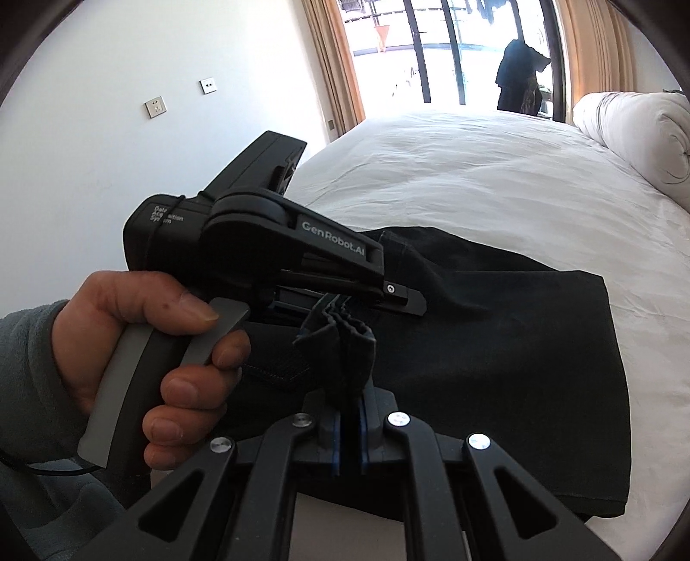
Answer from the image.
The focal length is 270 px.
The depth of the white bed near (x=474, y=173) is 44.3 cm.
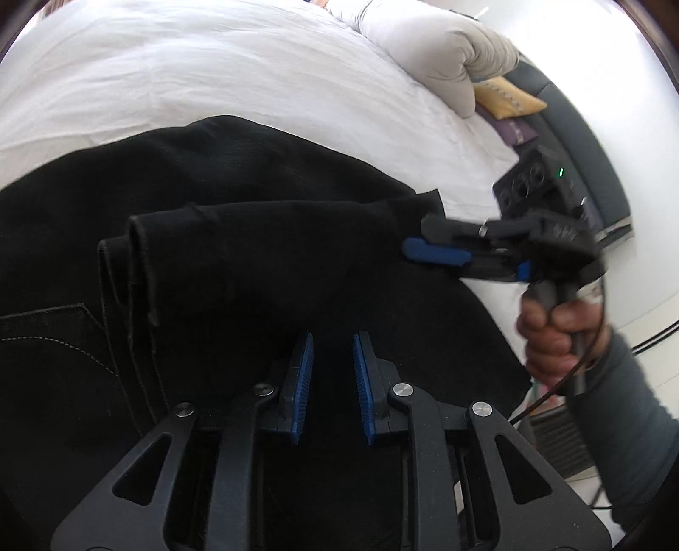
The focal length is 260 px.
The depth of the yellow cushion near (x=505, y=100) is 105.5 cm.
